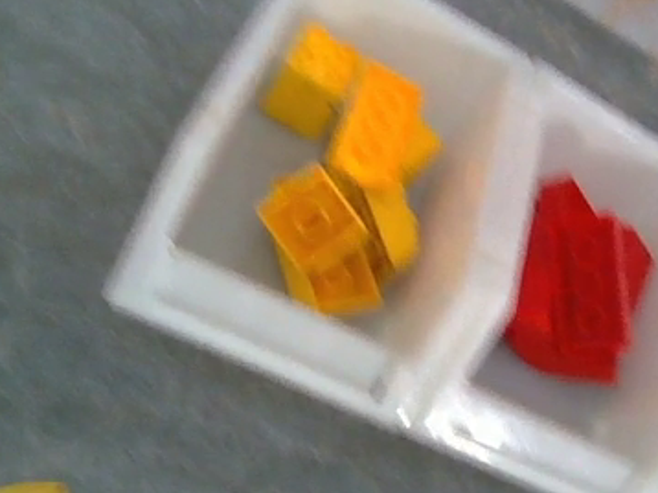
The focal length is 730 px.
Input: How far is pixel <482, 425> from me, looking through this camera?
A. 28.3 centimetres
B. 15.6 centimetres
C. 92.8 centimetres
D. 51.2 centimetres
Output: A. 28.3 centimetres
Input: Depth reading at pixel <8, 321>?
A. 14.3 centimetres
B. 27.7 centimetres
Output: B. 27.7 centimetres
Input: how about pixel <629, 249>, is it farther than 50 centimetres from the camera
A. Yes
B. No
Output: B. No
